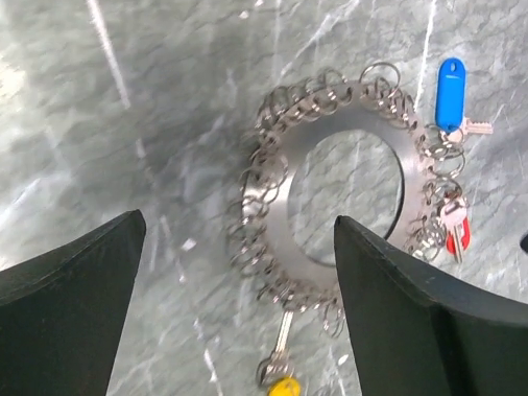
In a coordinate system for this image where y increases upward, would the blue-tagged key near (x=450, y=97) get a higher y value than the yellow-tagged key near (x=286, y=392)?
Yes.
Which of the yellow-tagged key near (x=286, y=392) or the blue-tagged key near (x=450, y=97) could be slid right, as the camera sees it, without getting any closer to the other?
The blue-tagged key.
